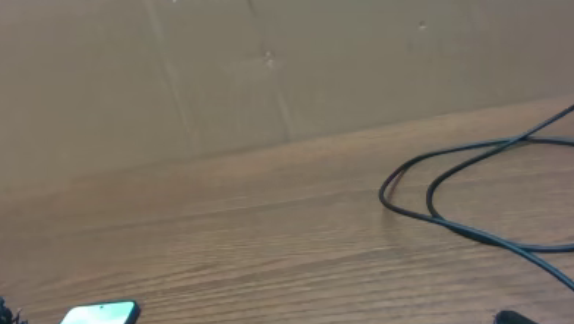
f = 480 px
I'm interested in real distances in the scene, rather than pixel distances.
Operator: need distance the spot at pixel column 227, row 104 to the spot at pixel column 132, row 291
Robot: I'd say 29.9 cm.
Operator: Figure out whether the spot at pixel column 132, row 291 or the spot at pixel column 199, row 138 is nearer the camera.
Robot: The spot at pixel column 132, row 291 is in front.
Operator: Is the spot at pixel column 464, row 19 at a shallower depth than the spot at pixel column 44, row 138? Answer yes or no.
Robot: Yes.
